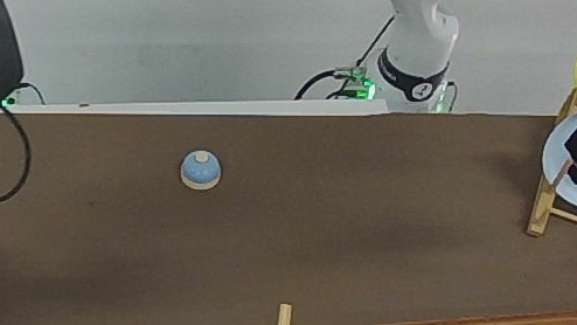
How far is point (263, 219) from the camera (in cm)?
111.3
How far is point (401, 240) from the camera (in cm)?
109.3
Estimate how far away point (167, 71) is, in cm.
195.8
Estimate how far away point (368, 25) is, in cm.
184.7
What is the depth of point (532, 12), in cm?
184.9
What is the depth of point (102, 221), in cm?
110.6
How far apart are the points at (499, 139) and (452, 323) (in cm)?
39.6
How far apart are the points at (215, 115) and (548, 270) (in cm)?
58.2
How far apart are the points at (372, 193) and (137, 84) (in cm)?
101.8
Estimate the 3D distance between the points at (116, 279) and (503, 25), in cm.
140.2
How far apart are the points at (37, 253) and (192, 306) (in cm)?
24.8
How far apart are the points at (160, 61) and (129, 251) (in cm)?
100.4
